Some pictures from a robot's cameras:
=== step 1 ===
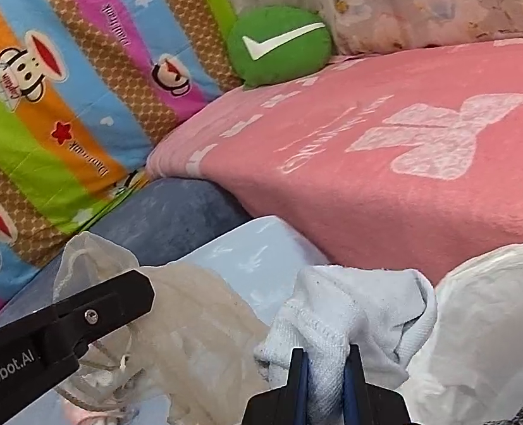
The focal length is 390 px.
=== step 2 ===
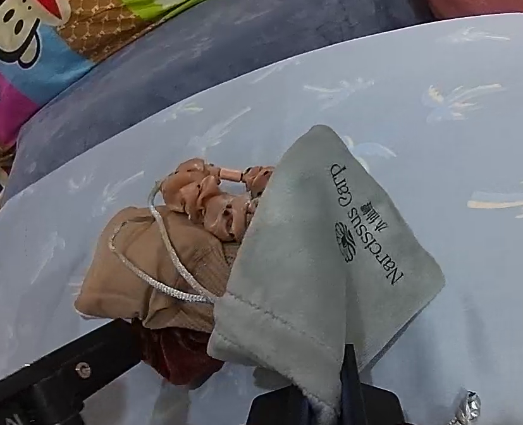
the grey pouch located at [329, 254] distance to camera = 107mm
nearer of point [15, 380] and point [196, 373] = point [15, 380]
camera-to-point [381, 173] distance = 184mm
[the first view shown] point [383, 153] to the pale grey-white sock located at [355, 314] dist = 433mm
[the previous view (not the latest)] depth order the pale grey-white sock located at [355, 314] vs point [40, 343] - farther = the pale grey-white sock located at [355, 314]
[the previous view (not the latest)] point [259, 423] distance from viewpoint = 81mm
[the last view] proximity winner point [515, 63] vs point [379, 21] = point [515, 63]
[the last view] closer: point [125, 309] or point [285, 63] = point [125, 309]
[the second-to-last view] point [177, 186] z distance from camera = 1005mm
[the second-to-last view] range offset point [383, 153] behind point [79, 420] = 153mm
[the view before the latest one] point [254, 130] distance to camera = 880mm
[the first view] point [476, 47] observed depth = 790mm
